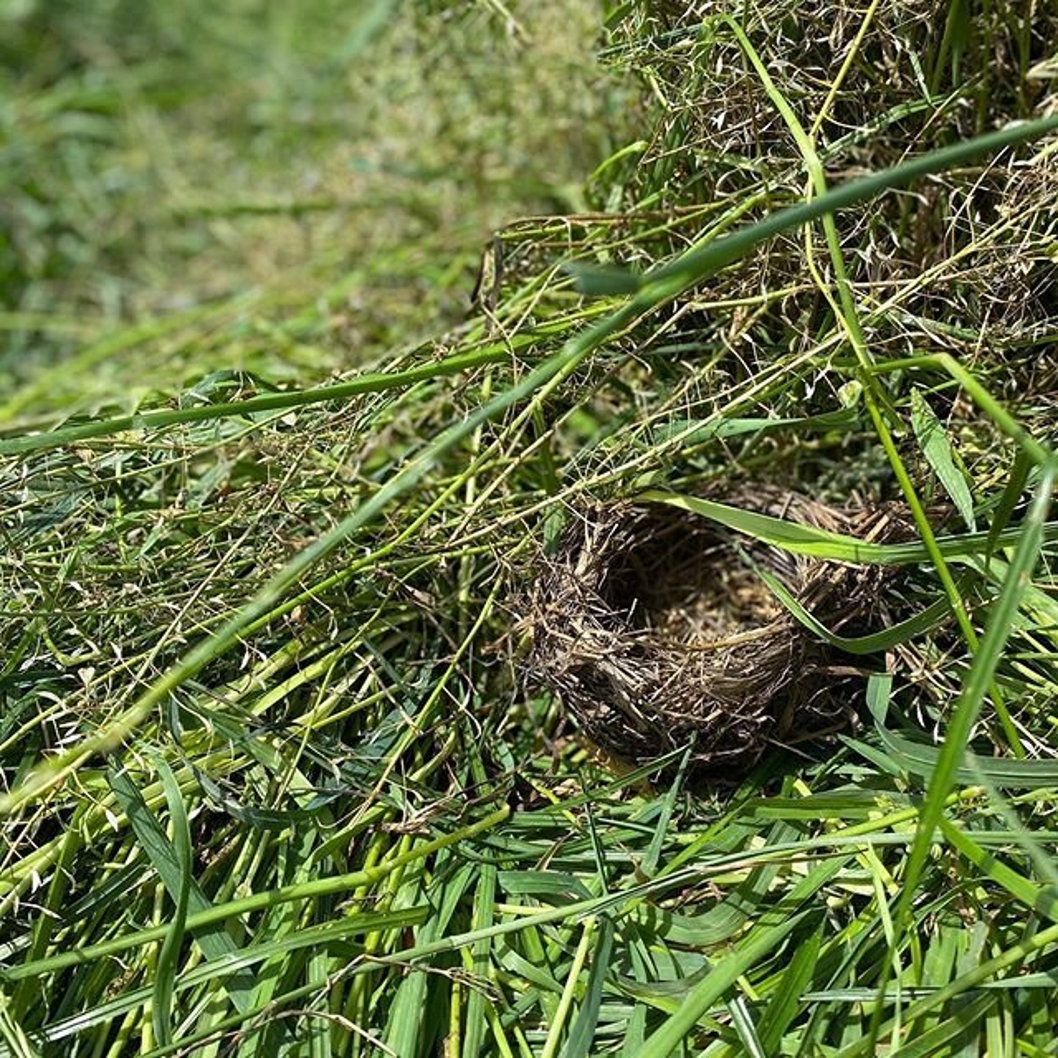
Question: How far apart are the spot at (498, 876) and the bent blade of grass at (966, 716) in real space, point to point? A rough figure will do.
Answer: About 17 centimeters

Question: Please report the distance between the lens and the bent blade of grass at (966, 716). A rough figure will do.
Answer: About 42 centimeters

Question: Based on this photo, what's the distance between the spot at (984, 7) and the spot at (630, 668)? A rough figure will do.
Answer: About 24 centimeters

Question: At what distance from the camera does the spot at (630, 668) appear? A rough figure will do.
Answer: About 54 centimeters

